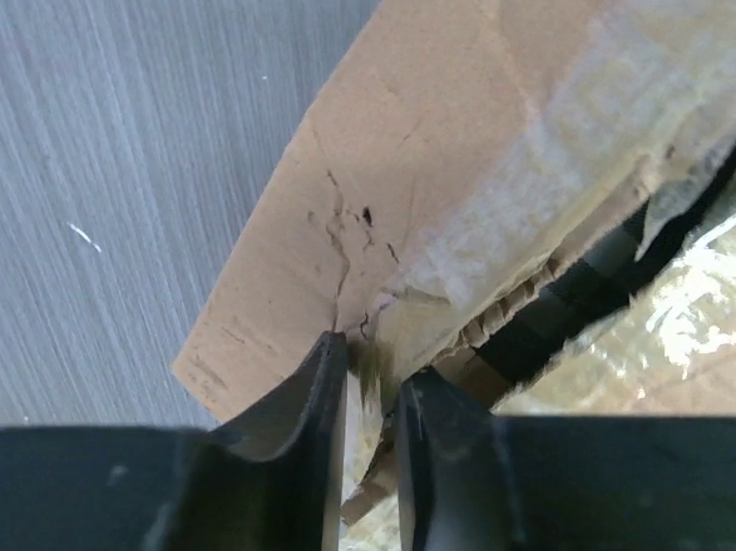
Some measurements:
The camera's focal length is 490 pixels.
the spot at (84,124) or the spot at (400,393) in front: The spot at (400,393)
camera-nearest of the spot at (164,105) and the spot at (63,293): The spot at (164,105)
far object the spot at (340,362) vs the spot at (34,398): The spot at (34,398)
